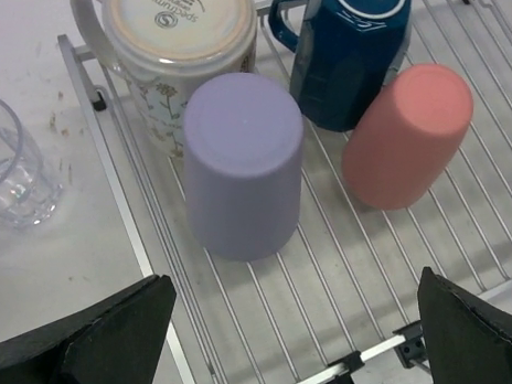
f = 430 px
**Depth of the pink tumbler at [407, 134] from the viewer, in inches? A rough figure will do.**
10 in

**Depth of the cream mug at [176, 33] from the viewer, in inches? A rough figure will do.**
9 in

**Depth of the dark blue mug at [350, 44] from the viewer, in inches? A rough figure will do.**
11 in

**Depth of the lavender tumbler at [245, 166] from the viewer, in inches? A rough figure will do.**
8 in

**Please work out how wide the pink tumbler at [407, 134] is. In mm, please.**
65 mm

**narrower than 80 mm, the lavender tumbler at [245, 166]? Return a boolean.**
True

